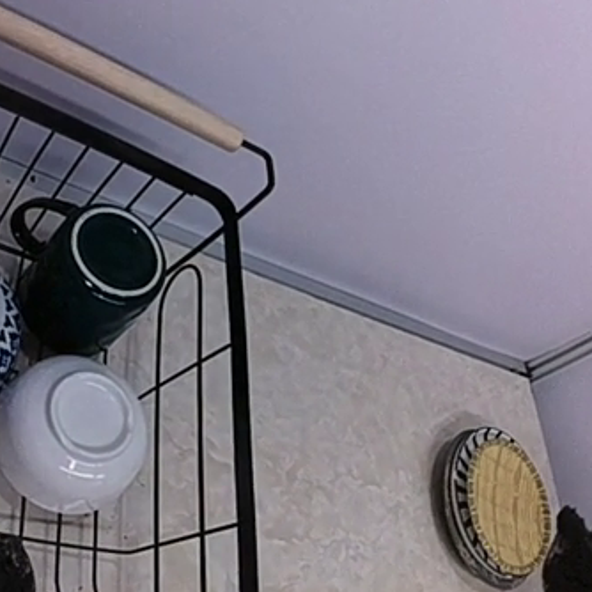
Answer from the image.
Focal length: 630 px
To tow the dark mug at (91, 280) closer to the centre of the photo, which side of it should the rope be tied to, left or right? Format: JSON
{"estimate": "right"}

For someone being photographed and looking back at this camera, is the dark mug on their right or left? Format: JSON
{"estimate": "right"}

